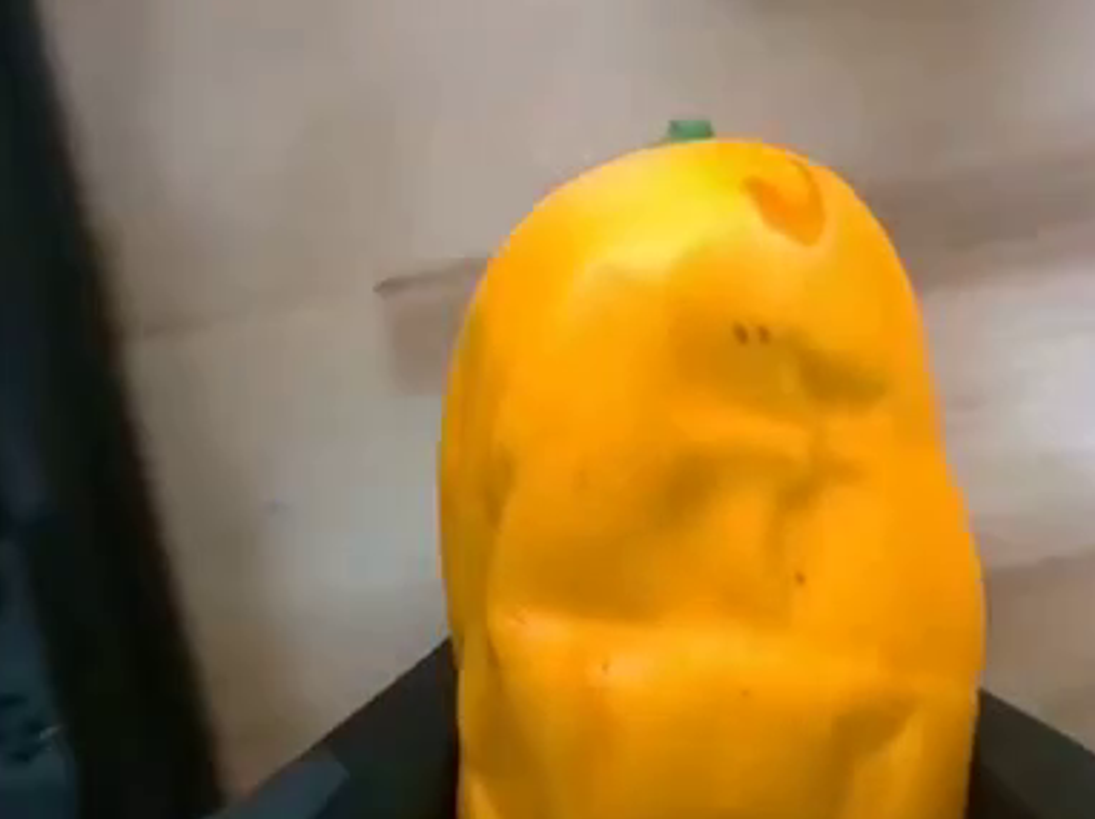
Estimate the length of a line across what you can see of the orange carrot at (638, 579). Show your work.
Physical size ≈ 4.6 cm
Endpoints: (443, 559), (985, 616)
Size in pixels = sqrt((985 - 443)^2 + (616 - 559)^2) = 545 px
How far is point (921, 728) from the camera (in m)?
0.071
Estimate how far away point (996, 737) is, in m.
0.077
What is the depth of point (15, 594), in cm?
12.3
